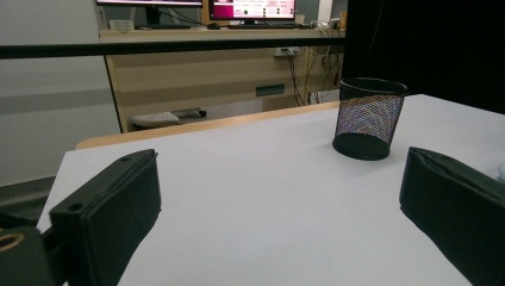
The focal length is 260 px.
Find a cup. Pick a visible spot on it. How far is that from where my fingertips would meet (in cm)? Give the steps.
Where the fingertips would meet: at (276, 157), depth ≈ 11.2 cm
Cup: at (372, 97), depth ≈ 32.1 cm
Ahead = object depth − fingertip depth = 32.1 − 11.2 = 20.9 cm
Right of the fingertips ≈ 14.0 cm
Down from the fingertips ≈ -6.3 cm
Total distance = √(ahead² + right² + down²) = √(20.9² + 14.0² + (-6.3)²) = 25.9 cm
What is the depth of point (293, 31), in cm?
158.9
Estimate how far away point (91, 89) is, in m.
1.223
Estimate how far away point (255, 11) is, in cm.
173.6
